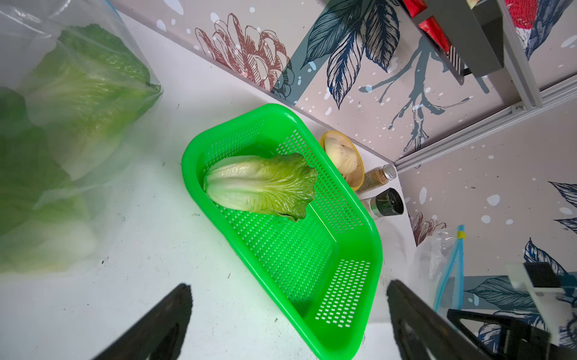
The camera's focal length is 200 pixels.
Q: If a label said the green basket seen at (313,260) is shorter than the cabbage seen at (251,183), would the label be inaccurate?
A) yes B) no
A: A
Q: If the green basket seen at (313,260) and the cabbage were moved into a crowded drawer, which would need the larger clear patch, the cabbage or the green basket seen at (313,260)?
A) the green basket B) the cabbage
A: A
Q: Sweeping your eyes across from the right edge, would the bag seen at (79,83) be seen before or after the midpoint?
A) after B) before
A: A
